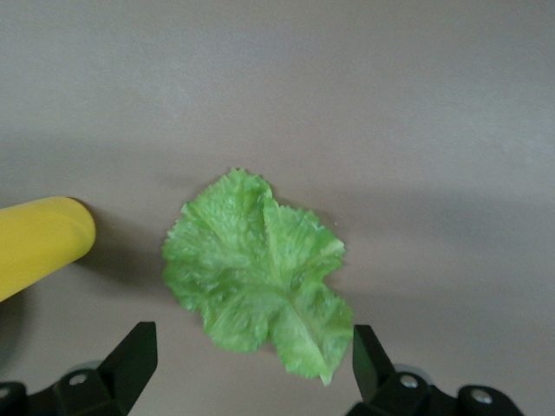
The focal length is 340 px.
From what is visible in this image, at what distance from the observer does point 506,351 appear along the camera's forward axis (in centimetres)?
25.2

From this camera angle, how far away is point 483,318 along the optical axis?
9.74 inches

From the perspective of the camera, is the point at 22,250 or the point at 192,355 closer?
the point at 22,250

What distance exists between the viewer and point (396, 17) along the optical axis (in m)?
0.21

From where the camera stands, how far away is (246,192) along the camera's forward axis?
0.728 ft

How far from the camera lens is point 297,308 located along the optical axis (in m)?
0.23

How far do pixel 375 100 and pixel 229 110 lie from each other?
9.6 cm

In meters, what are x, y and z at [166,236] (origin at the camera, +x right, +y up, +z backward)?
(-0.082, -0.019, -0.241)

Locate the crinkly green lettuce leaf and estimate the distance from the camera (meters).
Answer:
(260, 278), 0.235 meters

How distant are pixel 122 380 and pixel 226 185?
131 mm

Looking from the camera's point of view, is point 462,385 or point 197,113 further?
point 462,385

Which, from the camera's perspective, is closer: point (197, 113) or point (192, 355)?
point (197, 113)

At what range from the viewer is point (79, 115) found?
22.6 centimetres

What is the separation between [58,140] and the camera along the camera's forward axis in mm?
229

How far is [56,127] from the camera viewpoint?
0.747 ft

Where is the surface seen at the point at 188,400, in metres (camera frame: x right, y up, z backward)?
(-0.073, -0.155, -0.268)

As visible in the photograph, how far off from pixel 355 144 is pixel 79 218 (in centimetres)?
19.2

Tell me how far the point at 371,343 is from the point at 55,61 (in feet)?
0.83
